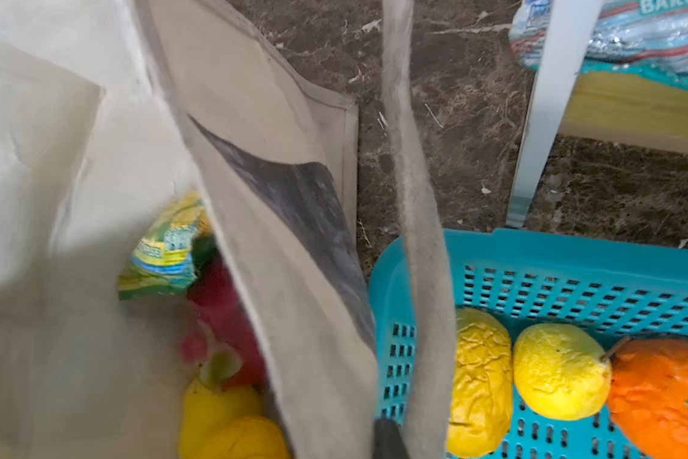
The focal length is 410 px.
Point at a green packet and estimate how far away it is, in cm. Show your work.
Location: (173, 253)
Edge pixels: (144, 234), (198, 275)
Size in pixels = sqrt((198 - 144)^2 + (275 - 234)^2) = 68 px
True size: about 4.1 cm
Depth = focal length * true size / size in pixels = 410 * 4.1 / 68 = 24.7 cm
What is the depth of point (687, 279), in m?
0.187
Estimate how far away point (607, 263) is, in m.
0.196
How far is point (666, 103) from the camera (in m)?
0.151
